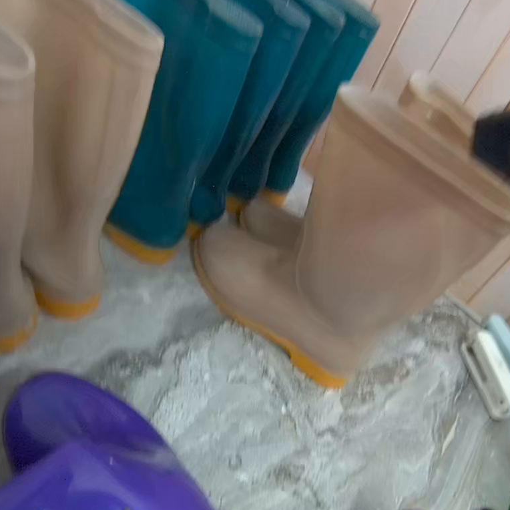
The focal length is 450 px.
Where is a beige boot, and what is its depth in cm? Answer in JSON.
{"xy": [407, 209], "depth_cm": 34.2}
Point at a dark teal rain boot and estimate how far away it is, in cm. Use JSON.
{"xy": [211, 31], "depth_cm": 35.0}
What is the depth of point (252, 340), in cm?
49.3
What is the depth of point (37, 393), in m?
0.325
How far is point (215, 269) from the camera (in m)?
0.494
